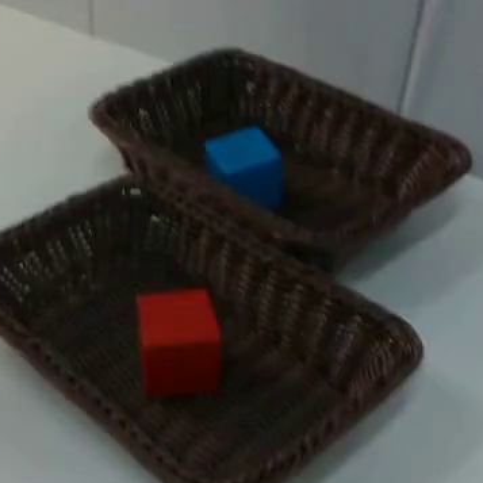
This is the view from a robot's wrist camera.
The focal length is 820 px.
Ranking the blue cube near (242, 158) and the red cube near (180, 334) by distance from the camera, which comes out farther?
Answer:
The blue cube.
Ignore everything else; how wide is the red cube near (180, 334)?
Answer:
4.9 cm.
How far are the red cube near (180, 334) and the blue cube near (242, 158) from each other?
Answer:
21.2 cm.
